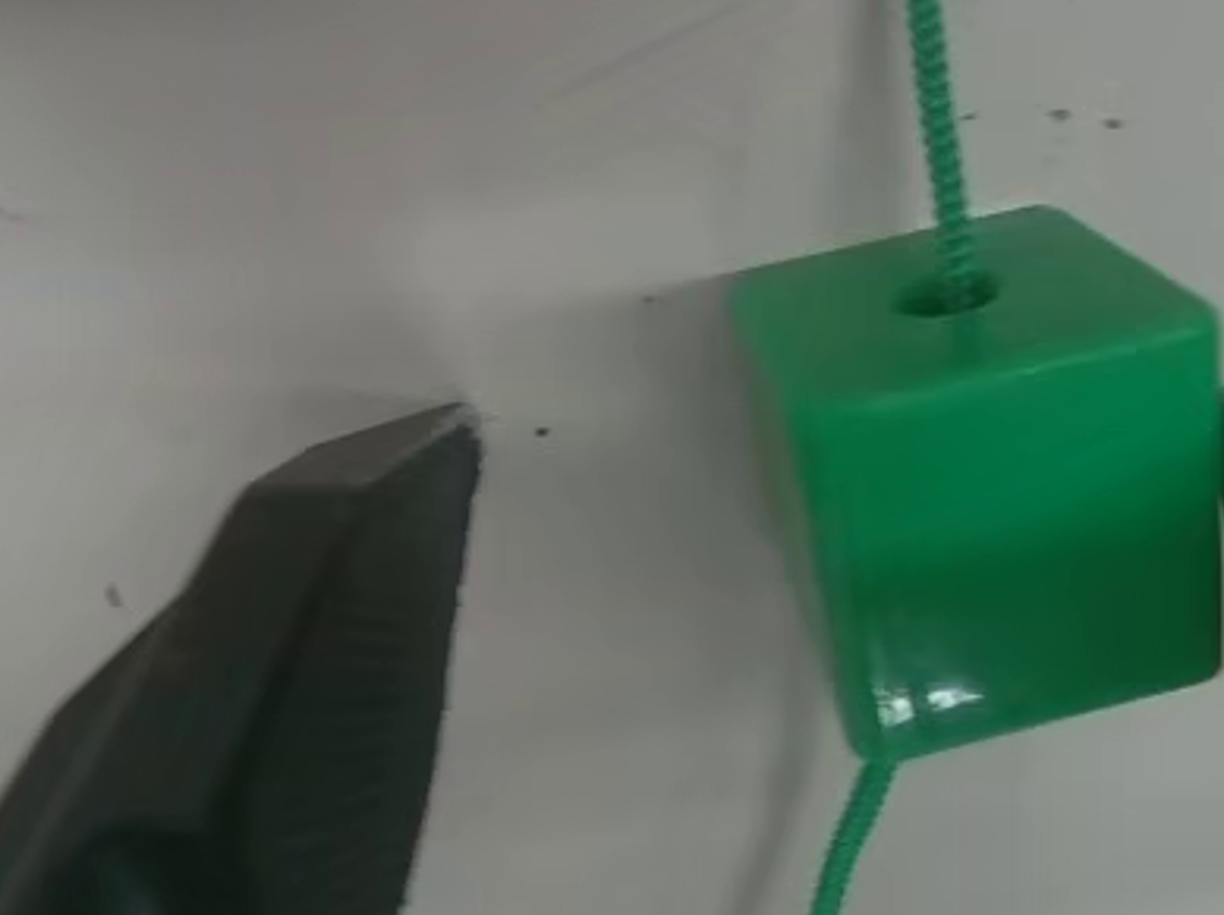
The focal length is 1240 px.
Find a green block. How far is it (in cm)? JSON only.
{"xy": [995, 473], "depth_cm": 8.3}
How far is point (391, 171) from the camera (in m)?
0.096
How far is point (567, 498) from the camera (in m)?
0.108
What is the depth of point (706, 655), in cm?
11.6
